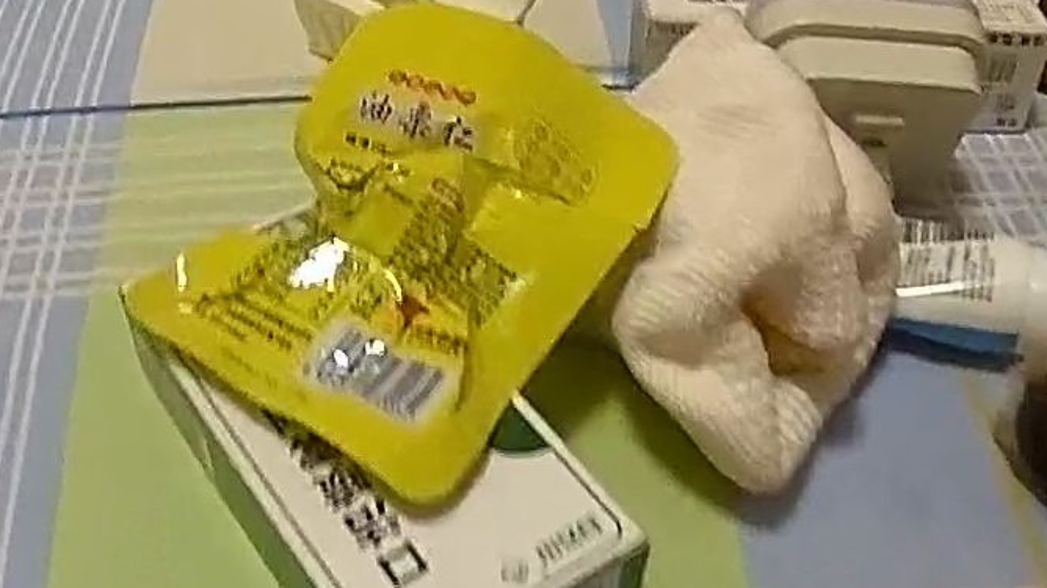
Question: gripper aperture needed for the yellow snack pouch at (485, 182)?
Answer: 2.8 inches

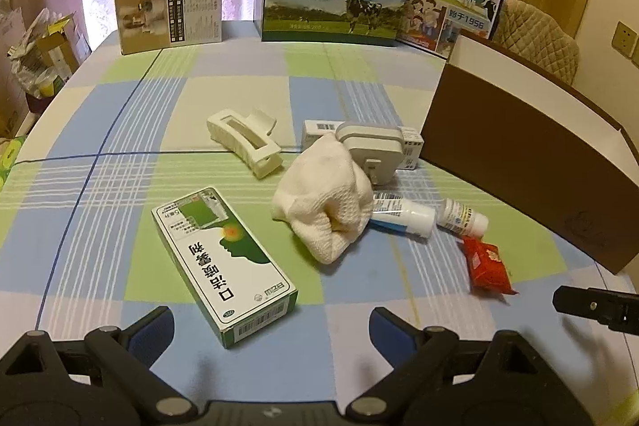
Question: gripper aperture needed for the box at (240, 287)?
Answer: 2.1 inches

